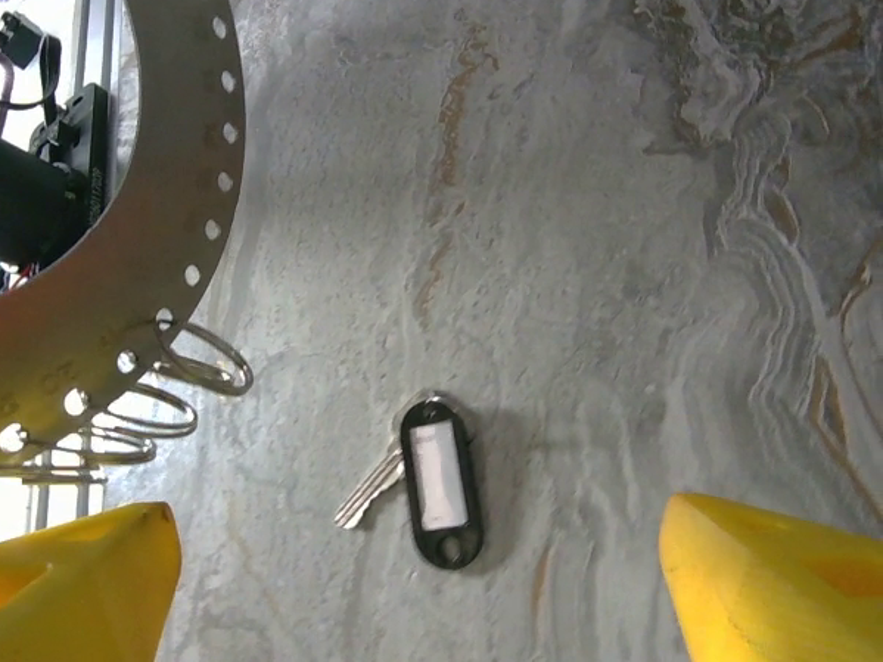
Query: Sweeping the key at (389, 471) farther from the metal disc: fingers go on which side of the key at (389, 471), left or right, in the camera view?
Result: left
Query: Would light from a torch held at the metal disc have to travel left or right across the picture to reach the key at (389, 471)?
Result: right
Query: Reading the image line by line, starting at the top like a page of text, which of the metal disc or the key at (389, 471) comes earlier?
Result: the metal disc
